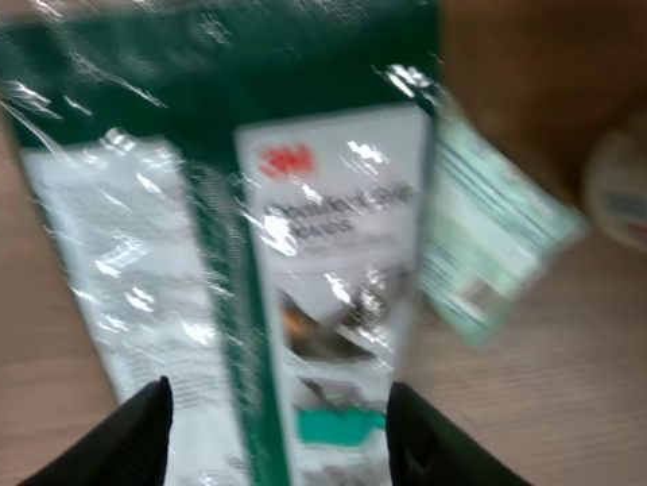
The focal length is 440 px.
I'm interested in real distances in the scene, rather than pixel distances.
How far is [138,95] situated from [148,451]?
10.3 cm

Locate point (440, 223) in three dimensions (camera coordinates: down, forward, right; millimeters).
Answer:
(-9, 199, 51)

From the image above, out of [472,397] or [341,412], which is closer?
[341,412]

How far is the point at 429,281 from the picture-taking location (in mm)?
207

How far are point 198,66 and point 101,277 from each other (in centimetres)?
8.4

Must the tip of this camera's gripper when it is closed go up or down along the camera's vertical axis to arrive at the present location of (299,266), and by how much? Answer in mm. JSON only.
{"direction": "up", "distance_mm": 26}

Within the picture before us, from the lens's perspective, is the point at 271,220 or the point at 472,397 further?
the point at 472,397

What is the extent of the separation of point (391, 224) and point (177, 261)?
0.251ft

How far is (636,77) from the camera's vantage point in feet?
0.72

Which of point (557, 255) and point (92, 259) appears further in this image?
point (557, 255)

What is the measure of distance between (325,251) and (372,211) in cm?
2.1

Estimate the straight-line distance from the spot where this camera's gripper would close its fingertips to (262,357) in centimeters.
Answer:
8.2

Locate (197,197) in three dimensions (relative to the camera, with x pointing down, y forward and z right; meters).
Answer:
(-0.015, 0.142, -0.042)

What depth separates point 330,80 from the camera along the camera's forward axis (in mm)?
136

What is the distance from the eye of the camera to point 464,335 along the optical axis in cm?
23.8

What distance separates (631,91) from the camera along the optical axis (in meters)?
0.22

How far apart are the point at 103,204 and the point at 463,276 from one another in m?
0.15

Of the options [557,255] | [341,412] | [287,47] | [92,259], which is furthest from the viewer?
[557,255]

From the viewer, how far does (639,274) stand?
0.25 m

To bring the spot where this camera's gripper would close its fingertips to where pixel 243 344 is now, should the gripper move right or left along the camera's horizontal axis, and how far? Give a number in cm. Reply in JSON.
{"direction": "left", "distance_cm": 2.2}

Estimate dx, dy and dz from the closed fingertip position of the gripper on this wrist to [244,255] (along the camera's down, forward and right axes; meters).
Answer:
(-0.030, 0.057, -0.018)

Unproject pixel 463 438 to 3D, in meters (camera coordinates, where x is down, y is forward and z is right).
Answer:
(0.031, 0.071, 0.022)

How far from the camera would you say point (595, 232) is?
237mm

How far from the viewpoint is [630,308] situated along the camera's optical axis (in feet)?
0.83

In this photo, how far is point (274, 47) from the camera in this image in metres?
0.13

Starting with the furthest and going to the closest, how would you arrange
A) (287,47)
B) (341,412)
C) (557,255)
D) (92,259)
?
(557,255) → (341,412) → (92,259) → (287,47)

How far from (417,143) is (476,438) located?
0.19m
